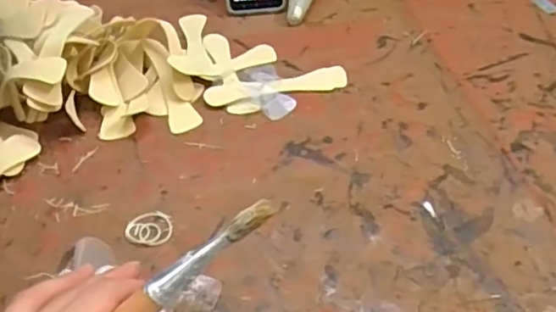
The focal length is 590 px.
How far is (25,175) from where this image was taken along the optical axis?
560 mm

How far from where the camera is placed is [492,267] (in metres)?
0.499

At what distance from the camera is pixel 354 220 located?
0.532m

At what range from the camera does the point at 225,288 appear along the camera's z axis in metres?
0.484

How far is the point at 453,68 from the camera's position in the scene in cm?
67.4

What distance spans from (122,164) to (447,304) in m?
0.327

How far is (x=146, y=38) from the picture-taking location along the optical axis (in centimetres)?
68.3

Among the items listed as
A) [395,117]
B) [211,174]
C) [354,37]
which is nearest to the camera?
[211,174]

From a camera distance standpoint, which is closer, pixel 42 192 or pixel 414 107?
pixel 42 192

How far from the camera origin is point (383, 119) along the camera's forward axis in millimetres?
622

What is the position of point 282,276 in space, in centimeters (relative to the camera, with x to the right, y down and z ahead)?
(0.4, 10.2, 49.3)

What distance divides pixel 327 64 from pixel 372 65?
5.3cm

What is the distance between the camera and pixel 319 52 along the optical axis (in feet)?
2.320

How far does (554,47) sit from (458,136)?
0.676 feet

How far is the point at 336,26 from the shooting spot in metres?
0.749

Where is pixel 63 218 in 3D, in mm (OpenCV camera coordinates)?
(-193, 56, 527)

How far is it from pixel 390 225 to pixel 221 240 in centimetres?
26.7

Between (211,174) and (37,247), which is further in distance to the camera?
(211,174)

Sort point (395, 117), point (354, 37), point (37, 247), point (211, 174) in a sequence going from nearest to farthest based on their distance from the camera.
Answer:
point (37, 247) → point (211, 174) → point (395, 117) → point (354, 37)

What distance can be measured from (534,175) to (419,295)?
176mm

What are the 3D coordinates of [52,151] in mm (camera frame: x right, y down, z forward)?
(-224, -5, 581)

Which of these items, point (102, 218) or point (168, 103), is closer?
point (102, 218)

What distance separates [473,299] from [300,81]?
0.304 metres
